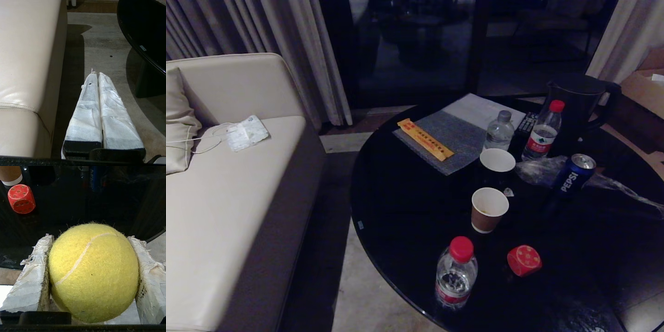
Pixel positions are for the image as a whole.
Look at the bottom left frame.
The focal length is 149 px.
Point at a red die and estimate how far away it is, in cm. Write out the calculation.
Pixel: (21, 199)
Endpoints: (9, 203), (33, 195)
Apparent size = √((33 - 9)² + (203 - 195)²) = 25 px
Physical size ≈ 5.5 cm
Depth = focal length · physical size / apparent size = 149 · 5.5 / 25 = 32.8 cm
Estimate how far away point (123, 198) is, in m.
0.373
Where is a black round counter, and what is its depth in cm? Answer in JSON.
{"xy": [136, 212], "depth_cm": 35.4}
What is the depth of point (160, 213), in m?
0.351
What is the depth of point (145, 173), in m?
0.411
